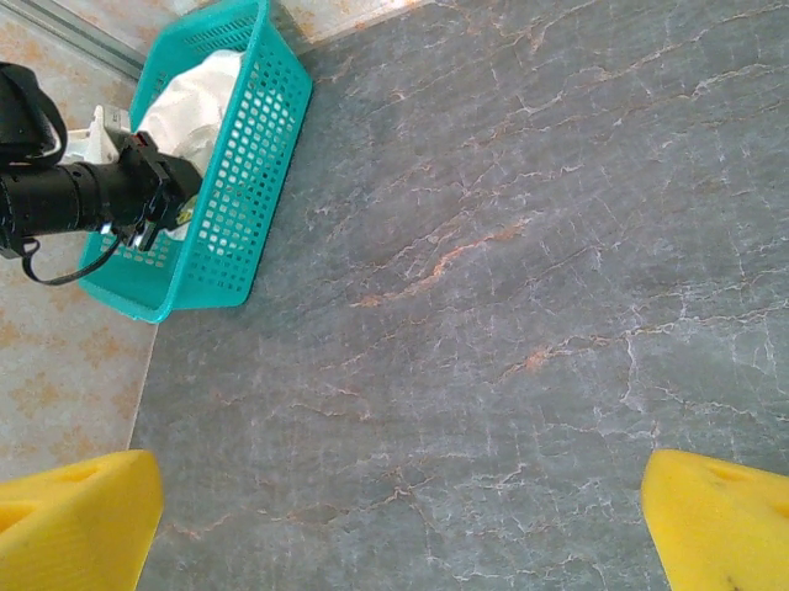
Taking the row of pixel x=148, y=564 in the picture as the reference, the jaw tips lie above it.
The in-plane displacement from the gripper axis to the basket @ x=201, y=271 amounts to 19.8 centimeters left and 11.9 centimeters down.
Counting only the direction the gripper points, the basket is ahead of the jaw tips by 37.1 centimeters.
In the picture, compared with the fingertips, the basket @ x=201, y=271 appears higher.
